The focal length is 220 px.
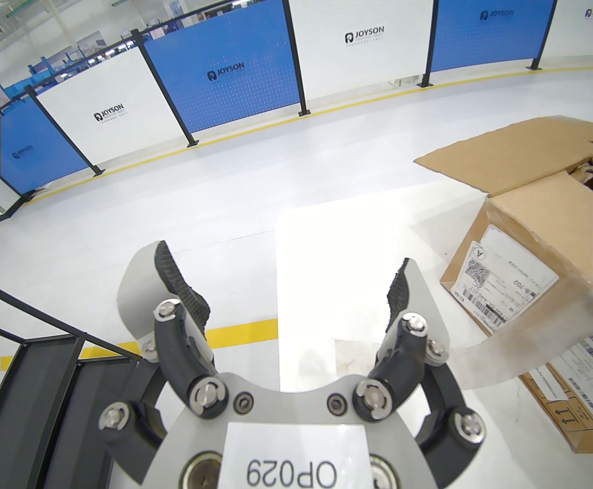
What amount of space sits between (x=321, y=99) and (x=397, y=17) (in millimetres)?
1048

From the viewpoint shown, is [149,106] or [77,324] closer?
[77,324]

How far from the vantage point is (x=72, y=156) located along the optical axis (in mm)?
2664

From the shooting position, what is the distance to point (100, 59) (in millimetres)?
2092

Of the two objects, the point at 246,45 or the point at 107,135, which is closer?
the point at 246,45

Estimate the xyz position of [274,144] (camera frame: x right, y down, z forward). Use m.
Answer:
(-0.121, -1.068, 2.257)

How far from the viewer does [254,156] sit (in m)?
2.174

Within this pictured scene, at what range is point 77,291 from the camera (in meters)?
1.482

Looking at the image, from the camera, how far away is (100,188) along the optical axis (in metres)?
2.469

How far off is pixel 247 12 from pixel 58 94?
2239mm

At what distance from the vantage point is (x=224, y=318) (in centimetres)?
113.0

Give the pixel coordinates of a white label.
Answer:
(506,287)

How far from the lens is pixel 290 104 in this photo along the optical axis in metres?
2.555

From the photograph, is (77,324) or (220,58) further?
(220,58)

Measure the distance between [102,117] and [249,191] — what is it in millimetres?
2233

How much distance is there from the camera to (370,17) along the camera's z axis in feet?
6.620

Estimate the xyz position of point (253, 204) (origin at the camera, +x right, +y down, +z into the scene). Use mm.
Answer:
(-245, -327, 1668)

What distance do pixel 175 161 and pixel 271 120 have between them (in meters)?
1.234
